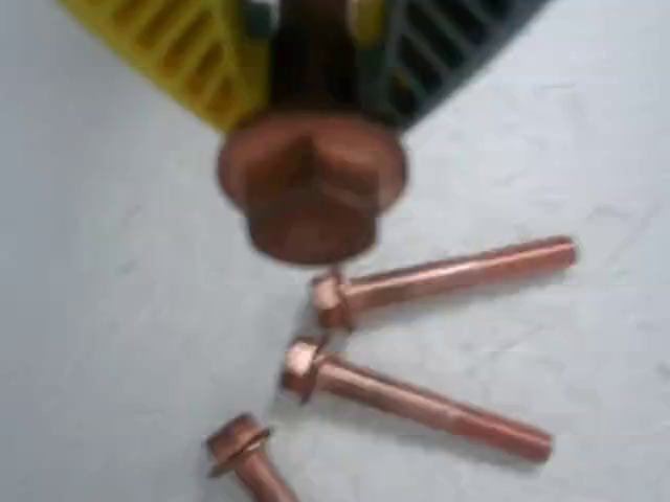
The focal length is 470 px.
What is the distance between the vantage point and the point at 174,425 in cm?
27.9

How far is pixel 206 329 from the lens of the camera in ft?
0.906

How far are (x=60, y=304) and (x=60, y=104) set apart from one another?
11.5 cm

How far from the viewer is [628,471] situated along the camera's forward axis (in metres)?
0.266

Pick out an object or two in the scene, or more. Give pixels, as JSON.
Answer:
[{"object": "copper bolt", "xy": [312, 187]}]

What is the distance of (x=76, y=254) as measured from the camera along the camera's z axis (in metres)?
0.277

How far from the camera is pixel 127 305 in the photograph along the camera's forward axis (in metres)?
0.277

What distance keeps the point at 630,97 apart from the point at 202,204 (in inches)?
9.53

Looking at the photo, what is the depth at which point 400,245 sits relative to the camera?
0.267 metres

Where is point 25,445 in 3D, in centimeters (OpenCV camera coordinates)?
(-17.8, 11.9, 28.3)

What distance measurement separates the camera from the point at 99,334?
0.279 m

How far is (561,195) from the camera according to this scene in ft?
0.857

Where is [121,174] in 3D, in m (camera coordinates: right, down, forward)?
(-0.115, -0.040, 0.273)

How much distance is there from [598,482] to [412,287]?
15.5 cm

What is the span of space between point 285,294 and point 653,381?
21.1cm
